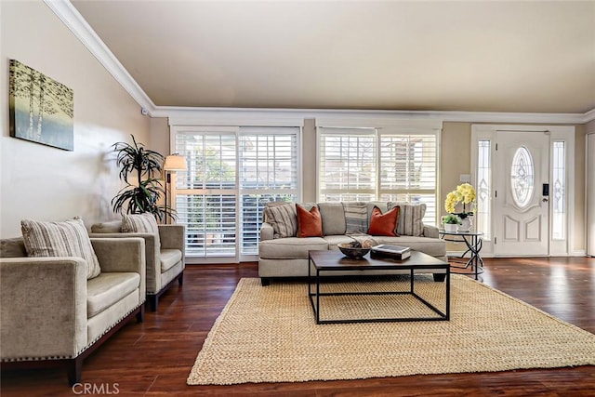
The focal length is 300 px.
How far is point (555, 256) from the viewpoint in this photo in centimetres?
485

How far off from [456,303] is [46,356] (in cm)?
303

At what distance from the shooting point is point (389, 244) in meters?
3.46

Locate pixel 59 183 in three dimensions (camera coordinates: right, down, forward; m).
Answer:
(-1.94, -0.12, 2.44)

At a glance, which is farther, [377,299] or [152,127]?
[152,127]

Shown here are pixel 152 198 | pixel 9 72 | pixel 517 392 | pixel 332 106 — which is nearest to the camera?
pixel 517 392

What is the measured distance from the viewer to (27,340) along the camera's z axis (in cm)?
156

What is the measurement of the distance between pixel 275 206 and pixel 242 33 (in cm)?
199

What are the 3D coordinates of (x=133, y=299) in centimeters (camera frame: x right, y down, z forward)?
(-125, 77, 227)

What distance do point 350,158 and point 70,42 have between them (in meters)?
3.54

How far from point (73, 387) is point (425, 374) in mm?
1926

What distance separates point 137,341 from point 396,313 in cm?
200

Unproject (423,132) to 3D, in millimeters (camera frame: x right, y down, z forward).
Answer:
(1981, -1038, 4699)

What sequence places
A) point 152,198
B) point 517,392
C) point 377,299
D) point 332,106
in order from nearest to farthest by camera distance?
point 517,392
point 377,299
point 152,198
point 332,106

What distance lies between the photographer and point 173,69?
11.0 feet

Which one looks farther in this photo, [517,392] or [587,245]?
[587,245]

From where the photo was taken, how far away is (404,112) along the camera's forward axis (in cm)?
468

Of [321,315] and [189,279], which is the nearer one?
[321,315]

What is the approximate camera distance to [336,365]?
1.76 meters

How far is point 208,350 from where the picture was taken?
6.36ft

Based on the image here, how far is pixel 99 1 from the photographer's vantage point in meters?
2.34

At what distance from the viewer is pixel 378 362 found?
5.91 ft

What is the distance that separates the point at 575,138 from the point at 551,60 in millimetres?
2440
